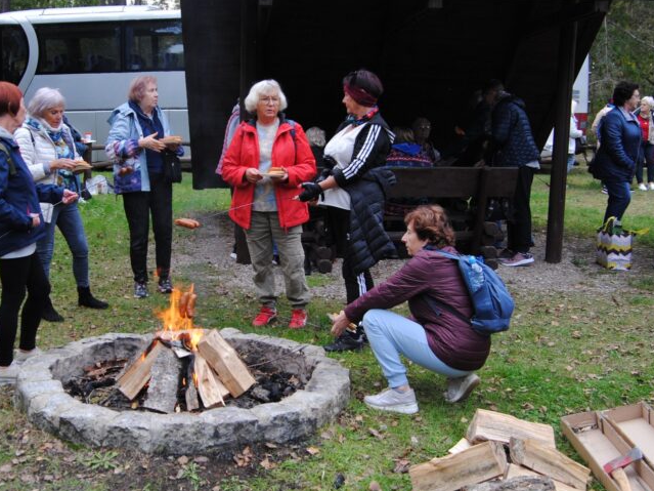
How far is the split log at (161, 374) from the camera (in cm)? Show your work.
Edge pixels: (170, 348), (156, 411)
Real size ≈ 35.9 cm
Size in the image = √((170 − 156)² + (411 − 348)²) = 65 px
Focal length ≈ 760 px
Distance = focal length × real size ÷ size in the image = 760 × 35.9 ÷ 65 = 419.8 cm
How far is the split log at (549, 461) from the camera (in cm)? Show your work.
Edge pixels: (508, 444), (588, 478)
Real size ≈ 40.8 cm
Size in the image = √((588 − 508)² + (478 − 444)²) = 87 px
Distance = focal length × real size ÷ size in the image = 760 × 40.8 ÷ 87 = 356.4 cm
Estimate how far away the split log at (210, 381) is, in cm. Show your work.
Edge pixels: (196, 353), (214, 407)
Real size ≈ 31.7 cm
Size in the image = √((214 − 196)² + (407 − 353)²) = 57 px
Distance = focal length × real size ÷ size in the image = 760 × 31.7 ÷ 57 = 422.7 cm
